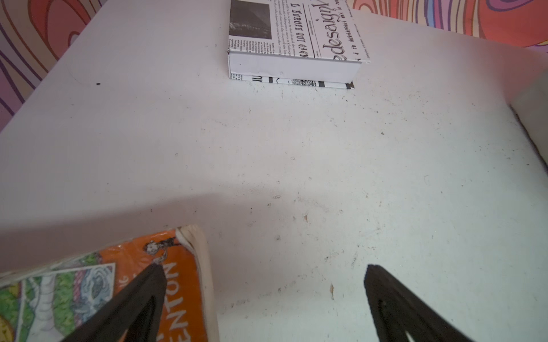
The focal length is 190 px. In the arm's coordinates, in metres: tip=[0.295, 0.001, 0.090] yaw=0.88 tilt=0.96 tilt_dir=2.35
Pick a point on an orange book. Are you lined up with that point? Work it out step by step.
Orange book: at (103, 290)
Going straight down, the gripper lands at: (261, 276)
Error right in the picture ≈ -0.084 m
Error up in the picture ≈ -0.006 m
Picture right, in the arm's axes = (cos(yaw), sin(yaw)) = (cos(0.88), sin(0.88)) = (0.637, 0.771)
Picture up, in the arm's axes = (-sin(yaw), cos(yaw)) = (-0.771, 0.637)
Move = error right × picture right + error up × picture up = -0.084 × (0.637, 0.771) + (-0.006) × (-0.771, 0.637) = (-0.049, -0.069) m
Goal = tip + move = (0.295, 0.001) + (-0.049, -0.069) = (0.246, -0.068) m
Distance to move = √((-0.049)² + (-0.069)²) = 0.085 m
Lined up (within 0.02 m)? 0.085 ≥ 0.02, so no
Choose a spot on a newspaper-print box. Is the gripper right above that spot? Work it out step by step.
Newspaper-print box: at (293, 44)
Going straight down, the gripper lands at: (261, 276)
Error right in the picture ≈ 0.028 m
Error up in the picture ≈ 0.238 m
Picture right, in the arm's axes = (cos(yaw), sin(yaw)) = (cos(0.88), sin(0.88)) = (0.637, 0.771)
Picture up, in the arm's axes = (-sin(yaw), cos(yaw)) = (-0.771, 0.637)
Move = error right × picture right + error up × picture up = 0.028 × (0.637, 0.771) + 0.238 × (-0.771, 0.637) = (-0.166, 0.173) m
Goal = tip + move = (0.295, 0.001) + (-0.166, 0.173) = (0.129, 0.174) m
Distance to move = √((-0.166)² + 0.173²) = 0.240 m
Lined up (within 0.02 m)? 0.240 ≥ 0.02, so no
